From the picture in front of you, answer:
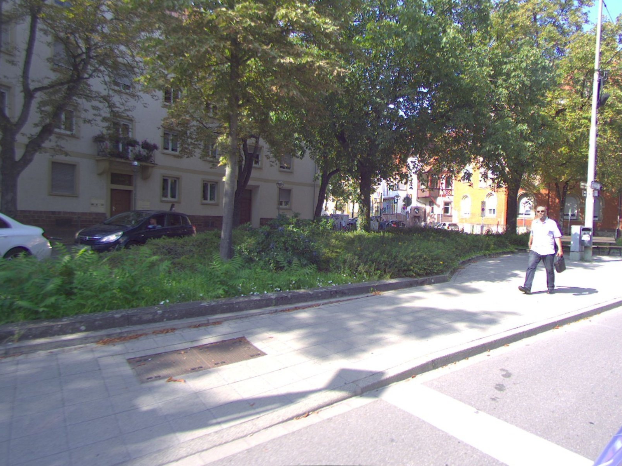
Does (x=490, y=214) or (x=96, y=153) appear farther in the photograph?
(x=490, y=214)

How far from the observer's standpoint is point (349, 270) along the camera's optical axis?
292 inches

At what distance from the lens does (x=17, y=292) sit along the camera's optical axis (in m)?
4.53

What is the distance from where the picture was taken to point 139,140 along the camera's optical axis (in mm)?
23990

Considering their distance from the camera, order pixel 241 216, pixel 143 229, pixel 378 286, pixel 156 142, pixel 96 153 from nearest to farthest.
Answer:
pixel 378 286
pixel 143 229
pixel 96 153
pixel 156 142
pixel 241 216

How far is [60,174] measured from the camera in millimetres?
20557

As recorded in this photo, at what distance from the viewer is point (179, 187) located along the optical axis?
86.4ft

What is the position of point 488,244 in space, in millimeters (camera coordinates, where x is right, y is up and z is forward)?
(6715, -420, 14268)

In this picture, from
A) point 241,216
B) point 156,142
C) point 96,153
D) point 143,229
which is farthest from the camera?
point 241,216

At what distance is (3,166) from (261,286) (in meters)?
14.5

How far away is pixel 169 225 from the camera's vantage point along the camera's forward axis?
41.8 feet

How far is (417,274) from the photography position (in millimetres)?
7778

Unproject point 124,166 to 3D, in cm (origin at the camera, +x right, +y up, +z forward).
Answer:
(-1097, 377, 2331)

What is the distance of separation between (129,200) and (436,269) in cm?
2106

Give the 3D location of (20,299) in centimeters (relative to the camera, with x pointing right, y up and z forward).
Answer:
(-308, -68, 427)

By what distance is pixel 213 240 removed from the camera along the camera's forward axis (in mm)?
10747

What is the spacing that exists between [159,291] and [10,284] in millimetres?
1679

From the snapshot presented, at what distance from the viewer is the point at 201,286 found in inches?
231

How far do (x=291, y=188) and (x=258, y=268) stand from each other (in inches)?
1028

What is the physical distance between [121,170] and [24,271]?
64.6ft

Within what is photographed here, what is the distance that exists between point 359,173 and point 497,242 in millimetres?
6292

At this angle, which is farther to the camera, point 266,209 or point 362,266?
point 266,209

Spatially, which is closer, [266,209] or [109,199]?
[109,199]
